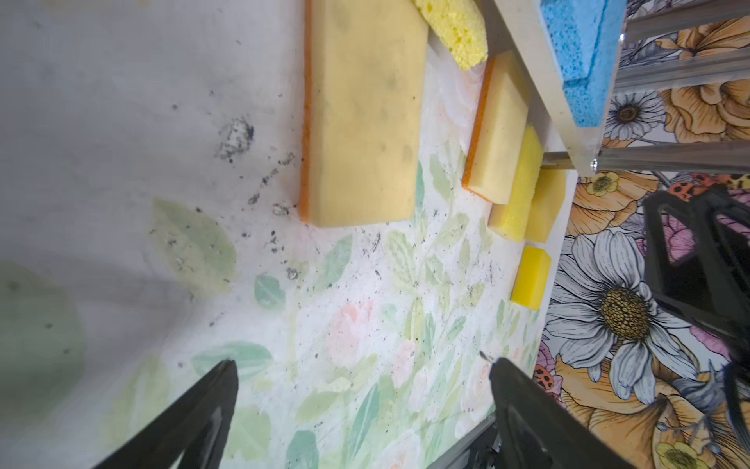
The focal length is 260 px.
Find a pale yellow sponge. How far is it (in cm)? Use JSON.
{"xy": [454, 18], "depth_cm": 14.2}
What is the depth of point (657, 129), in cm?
61.0
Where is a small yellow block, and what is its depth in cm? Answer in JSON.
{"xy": [527, 295], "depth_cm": 39.6}
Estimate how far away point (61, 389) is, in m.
0.086
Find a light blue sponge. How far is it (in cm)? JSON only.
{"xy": [587, 90], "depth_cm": 19.1}
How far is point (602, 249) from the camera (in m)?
0.637
